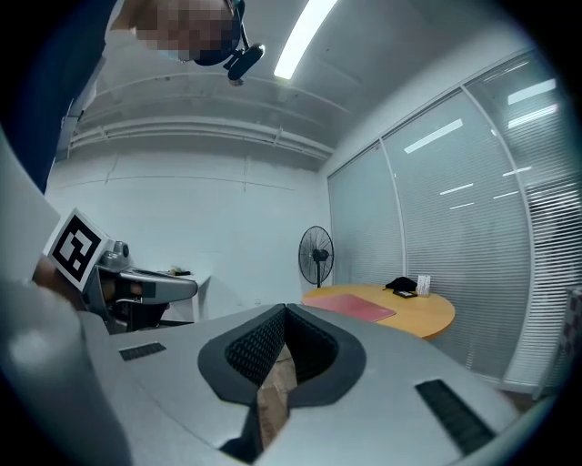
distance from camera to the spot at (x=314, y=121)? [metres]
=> Roughly 1.85 m
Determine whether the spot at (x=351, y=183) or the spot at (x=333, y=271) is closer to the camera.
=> The spot at (x=351, y=183)
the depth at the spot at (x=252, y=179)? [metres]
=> Roughly 1.92 m
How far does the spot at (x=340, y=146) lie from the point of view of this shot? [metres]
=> Roughly 1.79 m
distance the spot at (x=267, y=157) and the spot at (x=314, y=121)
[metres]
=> Roughly 0.99 m
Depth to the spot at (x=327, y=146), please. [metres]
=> Roughly 1.87 m
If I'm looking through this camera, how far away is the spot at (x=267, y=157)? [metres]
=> Roughly 2.05 m
